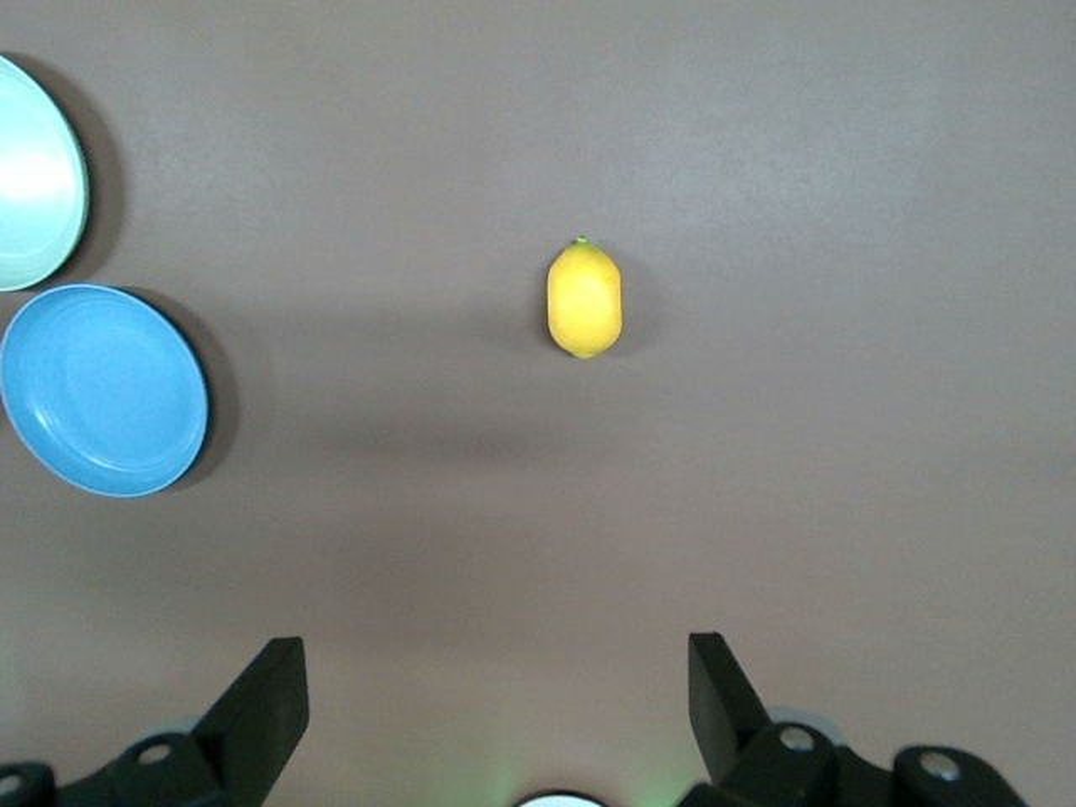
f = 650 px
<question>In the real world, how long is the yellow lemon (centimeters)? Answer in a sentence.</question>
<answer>The estimate for the length of the yellow lemon is 9.2 cm.</answer>
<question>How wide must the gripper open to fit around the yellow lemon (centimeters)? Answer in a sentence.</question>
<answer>A gripper closing on the yellow lemon needs an opening of about 5.7 cm.</answer>
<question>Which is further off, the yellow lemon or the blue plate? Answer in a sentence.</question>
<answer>When the yellow lemon and the blue plate are compared by camera distance, the farther is the blue plate.</answer>
